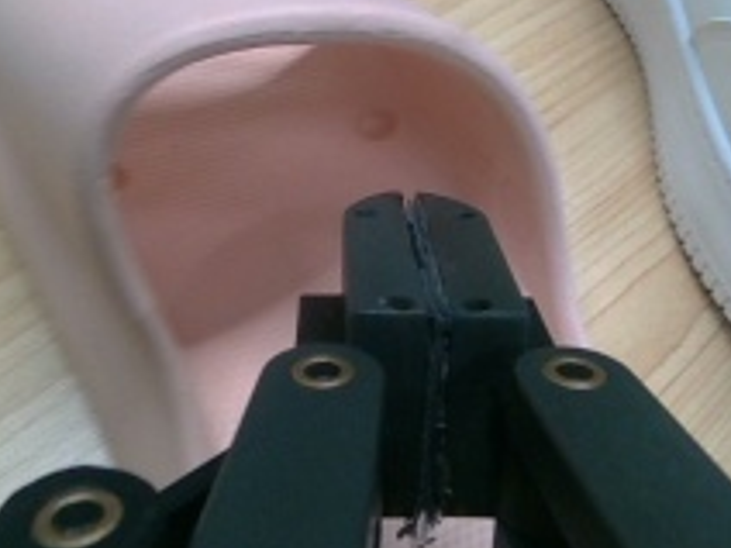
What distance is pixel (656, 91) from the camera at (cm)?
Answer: 22.4 cm
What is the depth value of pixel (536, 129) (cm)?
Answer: 13.1 cm
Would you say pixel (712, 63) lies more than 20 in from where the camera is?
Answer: no
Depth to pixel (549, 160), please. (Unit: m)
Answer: 0.134 m
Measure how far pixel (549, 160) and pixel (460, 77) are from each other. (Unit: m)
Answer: 0.023 m
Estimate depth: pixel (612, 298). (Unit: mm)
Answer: 195 mm
